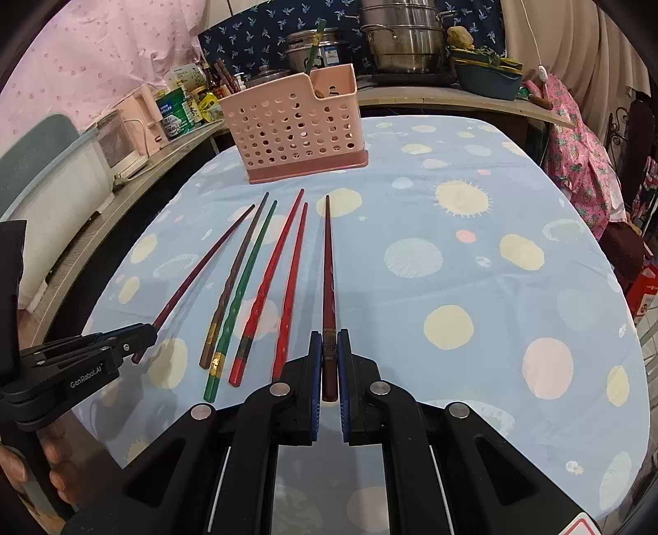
1. How far away does the basket seen at column 296, row 127 sit from the point where this was shot, in millimetres? Tell me briefly.
289 millimetres.
2. From this vantage point, how far off is point column 496, row 348, in millimetres? Tell me briefly.
Looks like 138 millimetres.
3. Find the difference in distance from the camera, point column 242, row 329 versus point column 311, row 410. Report lengths in millimetres. Answer in a sentence.
My estimate is 125 millimetres.
